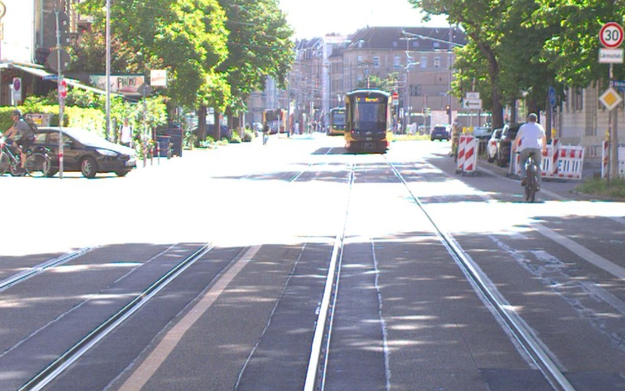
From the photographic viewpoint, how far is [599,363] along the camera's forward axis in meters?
14.4

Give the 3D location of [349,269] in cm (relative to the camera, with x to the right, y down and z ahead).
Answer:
(39, 78, 2338)

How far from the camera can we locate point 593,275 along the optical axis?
72.9 feet

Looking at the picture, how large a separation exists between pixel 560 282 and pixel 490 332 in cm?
522

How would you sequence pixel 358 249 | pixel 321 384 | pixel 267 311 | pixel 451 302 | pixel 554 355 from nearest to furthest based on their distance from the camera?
pixel 321 384, pixel 554 355, pixel 267 311, pixel 451 302, pixel 358 249

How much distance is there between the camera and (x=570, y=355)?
1498 cm

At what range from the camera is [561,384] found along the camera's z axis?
513 inches

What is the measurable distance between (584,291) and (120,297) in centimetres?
443

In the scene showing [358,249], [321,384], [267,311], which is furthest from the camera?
[358,249]

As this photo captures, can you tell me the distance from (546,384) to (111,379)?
102 inches

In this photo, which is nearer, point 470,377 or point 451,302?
point 470,377

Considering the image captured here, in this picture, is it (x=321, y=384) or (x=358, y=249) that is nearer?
(x=321, y=384)

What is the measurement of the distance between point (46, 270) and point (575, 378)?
1000 centimetres

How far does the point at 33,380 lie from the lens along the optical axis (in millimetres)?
12987

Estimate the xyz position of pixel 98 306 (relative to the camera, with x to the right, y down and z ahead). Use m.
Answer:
(-1.77, 0.91, 18.15)

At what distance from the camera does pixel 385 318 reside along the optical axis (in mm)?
17341

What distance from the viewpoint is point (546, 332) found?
1640cm

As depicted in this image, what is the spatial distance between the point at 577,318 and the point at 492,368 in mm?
3879

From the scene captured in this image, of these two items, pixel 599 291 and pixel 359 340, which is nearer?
pixel 359 340

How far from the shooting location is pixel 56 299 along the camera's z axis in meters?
18.8

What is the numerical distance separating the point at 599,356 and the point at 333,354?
1.83 metres

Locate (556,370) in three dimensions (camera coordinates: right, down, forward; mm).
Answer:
(1565, 1108, 14047)

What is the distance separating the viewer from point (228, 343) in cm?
1531
